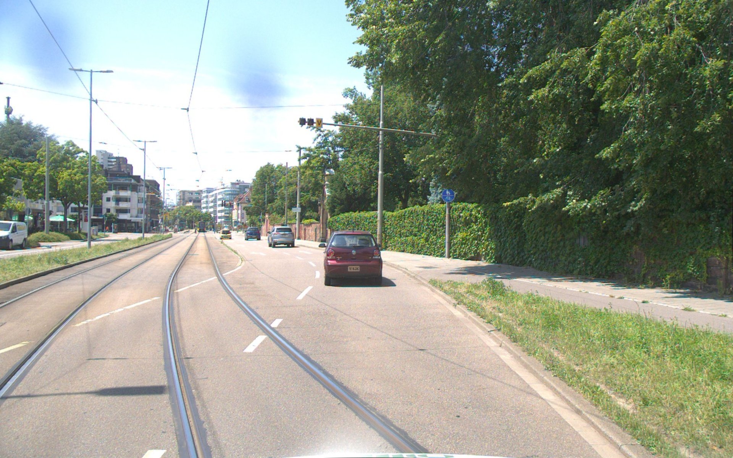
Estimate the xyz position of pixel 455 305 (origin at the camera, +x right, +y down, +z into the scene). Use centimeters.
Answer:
(169, 155, 1251)

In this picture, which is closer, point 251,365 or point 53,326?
point 251,365

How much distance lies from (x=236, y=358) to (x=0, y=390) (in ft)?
8.26

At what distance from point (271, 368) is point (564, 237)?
1420 centimetres

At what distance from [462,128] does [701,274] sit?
8882mm

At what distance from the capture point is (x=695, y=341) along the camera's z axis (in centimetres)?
739

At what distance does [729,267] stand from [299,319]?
9587mm

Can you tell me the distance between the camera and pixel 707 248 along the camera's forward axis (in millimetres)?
14093

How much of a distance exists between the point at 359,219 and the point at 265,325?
34.1 m

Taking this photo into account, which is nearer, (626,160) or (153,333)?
(153,333)

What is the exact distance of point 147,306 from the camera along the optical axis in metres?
12.6

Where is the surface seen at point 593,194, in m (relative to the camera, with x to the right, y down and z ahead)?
(5.73, -0.75, 16.00)

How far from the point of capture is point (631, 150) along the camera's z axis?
13.8m

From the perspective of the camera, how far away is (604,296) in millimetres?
13646

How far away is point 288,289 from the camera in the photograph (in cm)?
1658

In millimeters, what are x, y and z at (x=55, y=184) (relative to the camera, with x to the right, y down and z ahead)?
(-37155, -4550, 72175)

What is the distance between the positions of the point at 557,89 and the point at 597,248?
493 centimetres

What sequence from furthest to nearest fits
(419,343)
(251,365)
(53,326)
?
(53,326), (419,343), (251,365)

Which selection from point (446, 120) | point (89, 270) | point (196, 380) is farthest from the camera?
point (89, 270)

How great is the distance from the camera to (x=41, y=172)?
236 feet

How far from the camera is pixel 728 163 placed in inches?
495

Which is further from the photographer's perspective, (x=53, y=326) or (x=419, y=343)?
(x=53, y=326)

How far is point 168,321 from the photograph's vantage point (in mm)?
10767
